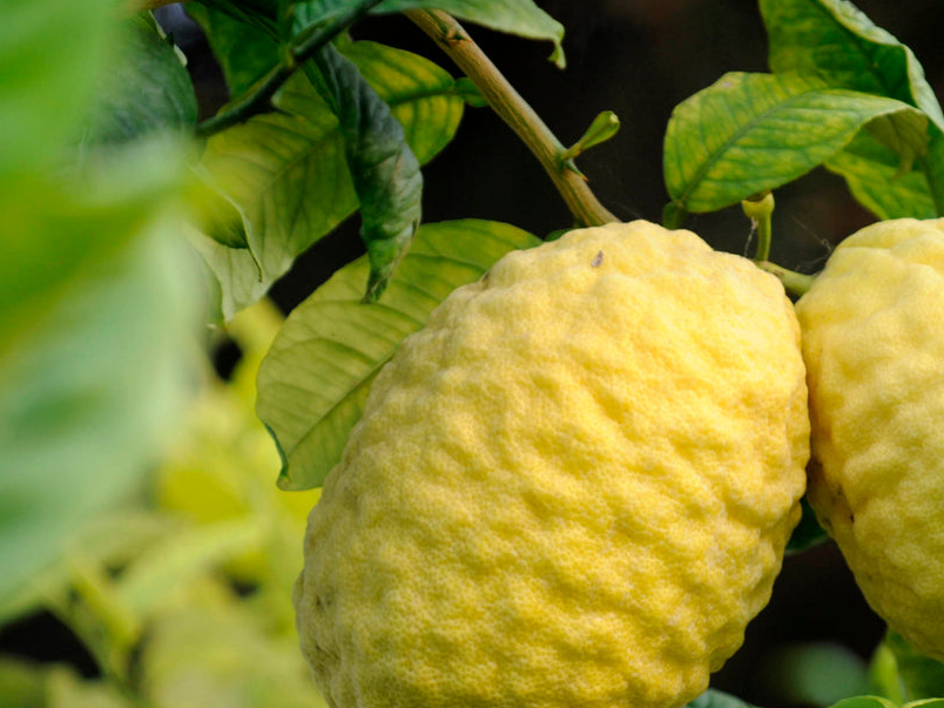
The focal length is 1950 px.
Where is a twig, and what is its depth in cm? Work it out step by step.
Pixel: (514, 115)
Edge pixels: (424, 8), (605, 222)
Span in pixels = √((605 - 424)² + (222 - 8)²) = 280 px
Actual span ≈ 7.3 cm
Distance = focal length · actual span / span in pixels = 1950 · 7.3 / 280 = 50.8 cm
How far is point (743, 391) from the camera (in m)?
0.450
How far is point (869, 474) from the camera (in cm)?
45.7
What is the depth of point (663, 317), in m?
0.447
